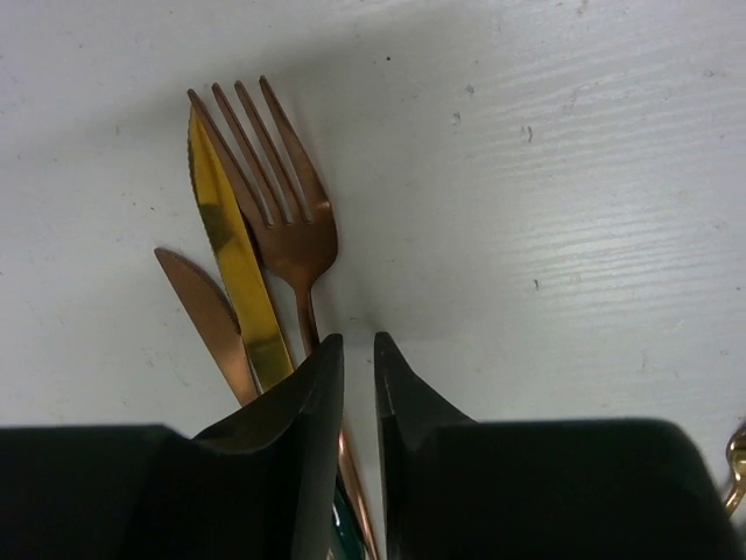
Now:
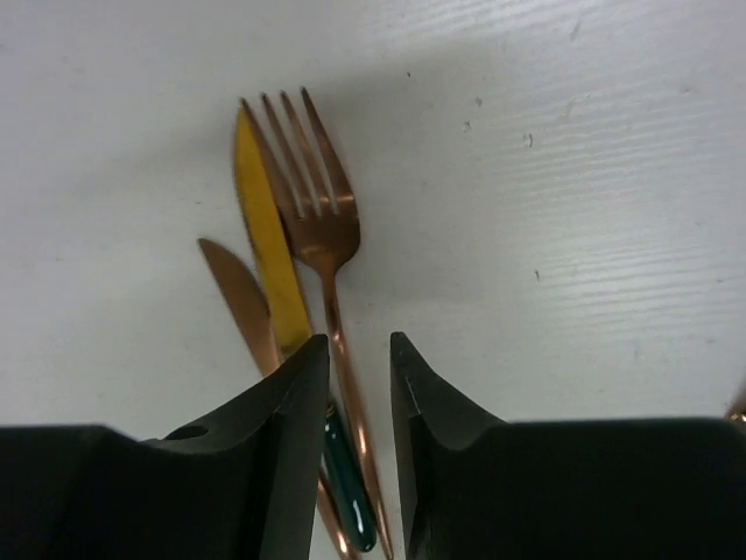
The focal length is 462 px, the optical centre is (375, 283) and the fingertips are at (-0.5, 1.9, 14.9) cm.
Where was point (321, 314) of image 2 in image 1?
[296, 330]
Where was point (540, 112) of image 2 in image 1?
[540, 102]
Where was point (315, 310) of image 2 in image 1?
[289, 326]
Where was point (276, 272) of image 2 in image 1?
[245, 284]
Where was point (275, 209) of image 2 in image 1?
[240, 215]
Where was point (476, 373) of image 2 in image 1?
[469, 390]
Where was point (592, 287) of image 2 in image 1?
[597, 297]
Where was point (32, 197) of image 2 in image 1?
out of view
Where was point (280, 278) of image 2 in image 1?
[249, 291]
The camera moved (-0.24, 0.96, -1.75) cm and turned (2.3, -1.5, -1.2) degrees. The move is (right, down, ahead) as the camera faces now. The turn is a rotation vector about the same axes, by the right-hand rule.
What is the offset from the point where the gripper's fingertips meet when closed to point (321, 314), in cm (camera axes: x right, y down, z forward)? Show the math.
Match in image 1: (296, 330)
Lens distortion: small
Corrected for the turn = (296, 330) rotated by (-2.3, 1.5, 1.2) degrees = (307, 347)
Disparity in y = 347 - 314 = 33 px
Pixels from centre = 347 - 283 = 64 px
Depth = (focal length × move down - pixels from centre × move ahead) / disparity = (462 × 0.96 - 64 × (-1.75)) / 33 = (443.52 - (-112)) / 33 = 555.52 / 33 = 16.8 cm
Right of the camera = (x - centre x) × depth / focal length = (321 - 375) × 16.8 / 462 = -2.0 cm
Down from the camera = (y - centre y) × depth / focal length = (314 - 283) × 16.8 / 462 = 1.1 cm
Offset = (right, down, depth) - fingertips = (-2.0, 1.1, 16.8) - (-0.5, 1.9, 14.9) = (-1.5, -0.8, 1.9) cm
Between the fingers? no
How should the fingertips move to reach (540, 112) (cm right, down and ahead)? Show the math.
Match in image 1: (540, 102)
Lens distortion: small
Corrected for the turn = (540, 102) rotated by (-2.3, 1.5, 1.2) degrees = (555, 125)
Disparity in x = 555 - 540 = 15 px
Pixels from centre = 555 - 375 = 180 px
Depth = (focal length × move right - pixels from centre × move ahead) / disparity = (462 × (-0.24) - 180 × (-1.75)) / 15 = (-110.88 - (-315)) / 15 = 204.12 / 15 = 13.6 cm
Right of the camera = (x - centre x) × depth / focal length = (540 - 375) × 13.6 / 462 = 4.9 cm
Down from the camera = (y - centre y) × depth / focal length = (112 - 283) × 13.6 / 462 = -5.0 cm
Offset = (right, down, depth) - fingertips = (4.9, -5.0, 13.6) - (-0.5, 1.9, 14.9) = (5.4, -6.9, -1.3) cm
Between the fingers? no
